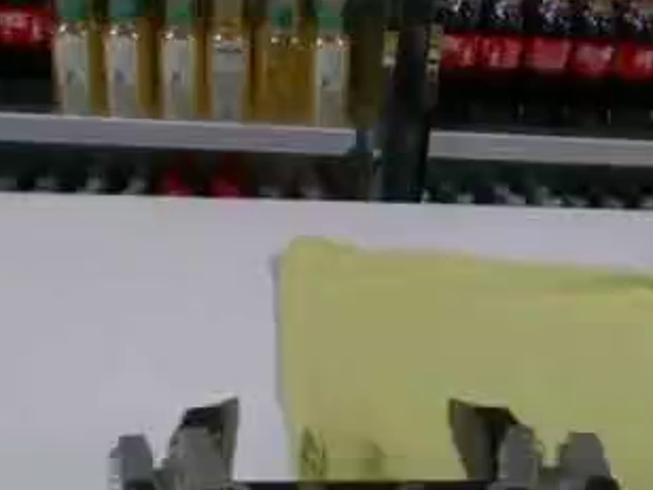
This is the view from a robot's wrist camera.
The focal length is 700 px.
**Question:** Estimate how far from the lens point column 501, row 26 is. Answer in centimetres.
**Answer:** 103.7 centimetres

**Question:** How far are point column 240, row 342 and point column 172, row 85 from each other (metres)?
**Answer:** 0.730 metres

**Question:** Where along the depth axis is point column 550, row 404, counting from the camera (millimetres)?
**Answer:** 319 millimetres

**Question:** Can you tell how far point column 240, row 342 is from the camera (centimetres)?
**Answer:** 34.4 centimetres

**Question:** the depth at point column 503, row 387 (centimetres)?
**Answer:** 32.9 centimetres

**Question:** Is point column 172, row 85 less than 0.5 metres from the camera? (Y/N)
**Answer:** N

